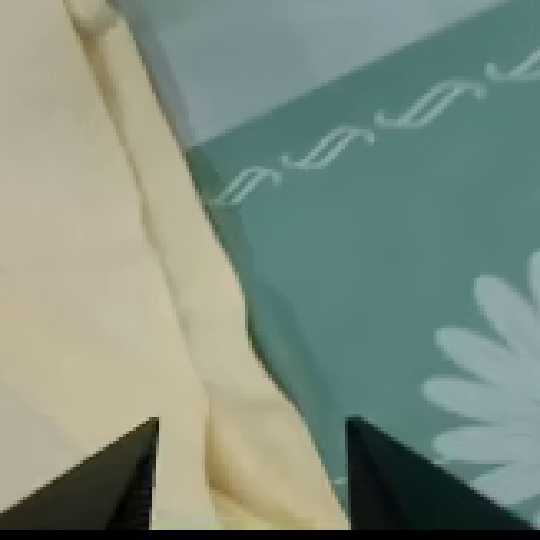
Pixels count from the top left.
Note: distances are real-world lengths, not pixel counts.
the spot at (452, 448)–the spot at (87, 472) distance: 6 in.
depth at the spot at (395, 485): 6 in.
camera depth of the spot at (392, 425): 11 in.
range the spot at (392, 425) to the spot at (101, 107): 6 in.
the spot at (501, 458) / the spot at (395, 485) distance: 5 in.
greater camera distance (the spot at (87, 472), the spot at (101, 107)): The spot at (101, 107).
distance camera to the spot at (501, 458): 11 in.
